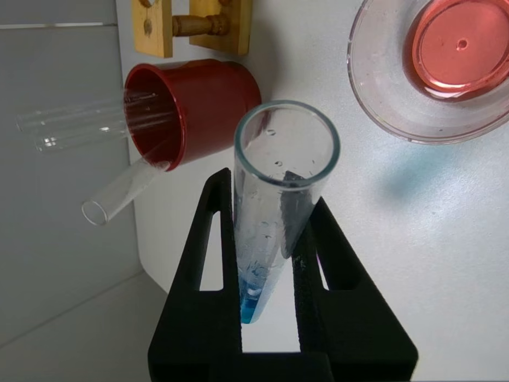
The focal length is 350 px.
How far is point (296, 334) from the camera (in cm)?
37.2
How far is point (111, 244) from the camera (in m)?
0.570
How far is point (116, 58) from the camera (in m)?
0.442
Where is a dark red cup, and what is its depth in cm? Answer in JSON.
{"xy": [205, 91], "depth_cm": 25.5}
